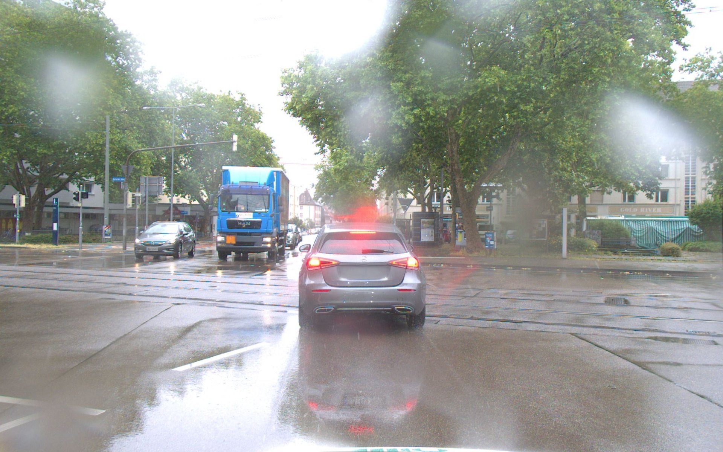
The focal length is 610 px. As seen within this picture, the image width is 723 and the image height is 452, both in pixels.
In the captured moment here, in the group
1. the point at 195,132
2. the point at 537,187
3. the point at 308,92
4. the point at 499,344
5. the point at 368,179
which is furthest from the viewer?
the point at 195,132

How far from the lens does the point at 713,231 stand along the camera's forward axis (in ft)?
143

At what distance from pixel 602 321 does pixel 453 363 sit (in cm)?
307

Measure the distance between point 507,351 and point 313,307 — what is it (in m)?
2.46

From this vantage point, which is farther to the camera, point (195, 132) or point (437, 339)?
point (195, 132)

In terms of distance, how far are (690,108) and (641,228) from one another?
44.6 feet

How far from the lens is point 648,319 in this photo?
30.9 feet

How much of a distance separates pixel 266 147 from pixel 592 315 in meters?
64.1

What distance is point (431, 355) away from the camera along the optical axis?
25.3 feet

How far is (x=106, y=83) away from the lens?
47.1 metres

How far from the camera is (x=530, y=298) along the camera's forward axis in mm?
11962

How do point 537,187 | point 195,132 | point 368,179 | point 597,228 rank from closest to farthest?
point 537,187 < point 597,228 < point 368,179 < point 195,132

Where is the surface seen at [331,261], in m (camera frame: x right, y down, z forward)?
(-0.47, 0.49, 7.88)

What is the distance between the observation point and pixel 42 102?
46.3 metres

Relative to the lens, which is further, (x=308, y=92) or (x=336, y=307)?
(x=308, y=92)

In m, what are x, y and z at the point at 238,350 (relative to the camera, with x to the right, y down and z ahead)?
(-1.53, 1.44, 7.21)

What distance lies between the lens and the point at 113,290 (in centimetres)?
1273

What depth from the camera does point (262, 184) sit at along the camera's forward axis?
2583 cm

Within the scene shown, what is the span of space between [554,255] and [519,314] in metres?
23.8

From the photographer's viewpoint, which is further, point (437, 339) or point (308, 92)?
point (308, 92)

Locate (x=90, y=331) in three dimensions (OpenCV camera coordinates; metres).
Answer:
(-3.76, 1.41, 8.26)

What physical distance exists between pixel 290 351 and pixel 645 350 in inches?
168

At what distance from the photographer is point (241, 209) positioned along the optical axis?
80.3 ft
